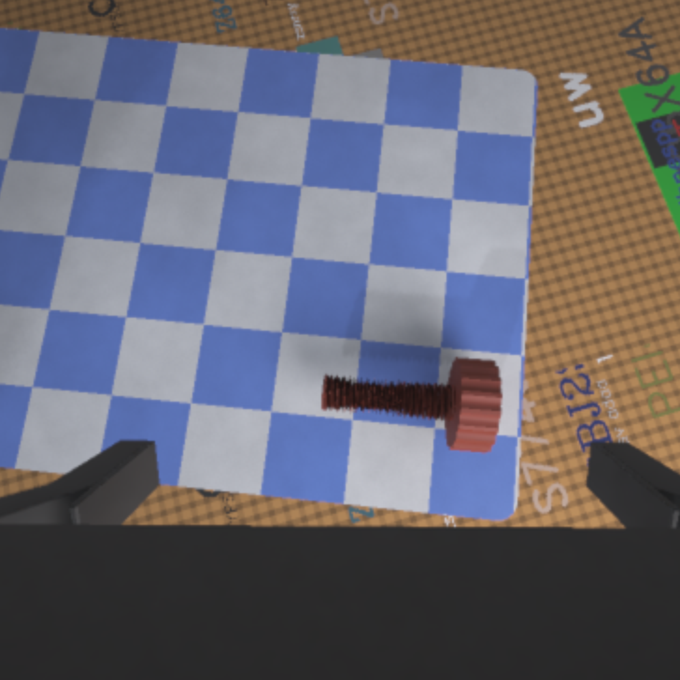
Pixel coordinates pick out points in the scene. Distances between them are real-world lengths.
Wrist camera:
As the crow flies, the spot at (466,154) to the spot at (77,281) is twenty-five centimetres.
The depth of the bolt seen at (454,402) is twenty-two centimetres.
The distance of the bolt seen at (454,402) from the spot at (518,25) is about twenty-six centimetres.
The spot at (518,25) lies at roughly thirty-one centimetres from the camera.
The spot at (662,382) appears at a camera distance of twenty-five centimetres.
The spot at (466,154) appears at a camera distance of twenty-nine centimetres.
From where the picture was taken, the spot at (77,281) is about twenty-nine centimetres away.
